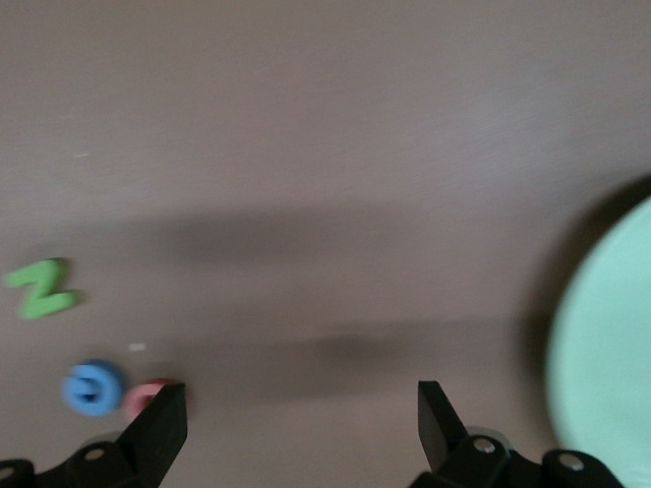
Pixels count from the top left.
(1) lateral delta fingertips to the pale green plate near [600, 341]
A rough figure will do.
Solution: Right: 152 millimeters.
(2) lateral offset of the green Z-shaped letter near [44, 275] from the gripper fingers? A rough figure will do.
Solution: Left: 149 millimeters.
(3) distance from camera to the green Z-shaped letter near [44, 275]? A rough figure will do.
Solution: Around 221 millimeters.
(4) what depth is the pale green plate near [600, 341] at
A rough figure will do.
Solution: Around 201 millimeters.
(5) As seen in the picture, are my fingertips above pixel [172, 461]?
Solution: Yes.
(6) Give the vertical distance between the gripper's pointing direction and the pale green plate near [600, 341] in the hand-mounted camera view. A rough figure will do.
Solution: Up: 6 millimeters.
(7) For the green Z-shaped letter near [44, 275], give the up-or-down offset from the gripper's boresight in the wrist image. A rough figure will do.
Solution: Up: 36 millimeters.
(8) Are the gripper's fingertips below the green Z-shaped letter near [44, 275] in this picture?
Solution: Yes.
